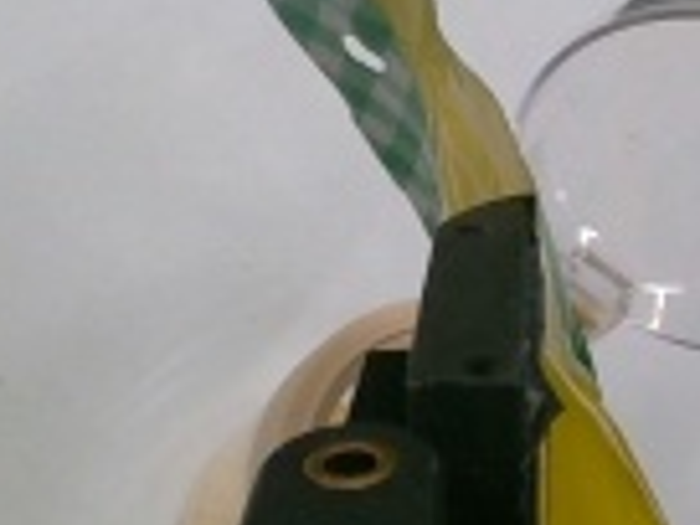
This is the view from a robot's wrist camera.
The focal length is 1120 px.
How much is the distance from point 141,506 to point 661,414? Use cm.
16.4 centimetres

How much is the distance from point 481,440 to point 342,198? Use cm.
26.5 centimetres

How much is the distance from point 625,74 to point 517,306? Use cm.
11.8 centimetres

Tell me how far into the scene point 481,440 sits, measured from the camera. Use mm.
80 millimetres

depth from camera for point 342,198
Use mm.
343 millimetres

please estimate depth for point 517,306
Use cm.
9.1 centimetres

